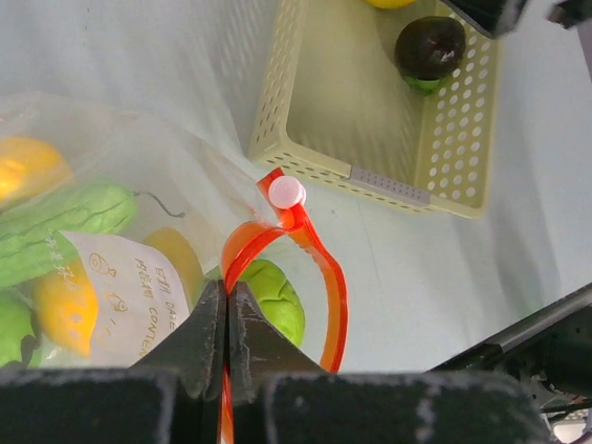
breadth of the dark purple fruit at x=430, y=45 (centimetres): 6.4
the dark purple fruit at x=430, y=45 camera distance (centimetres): 43.3
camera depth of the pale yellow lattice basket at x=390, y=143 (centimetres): 46.1
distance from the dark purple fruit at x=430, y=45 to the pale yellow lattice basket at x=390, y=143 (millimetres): 99
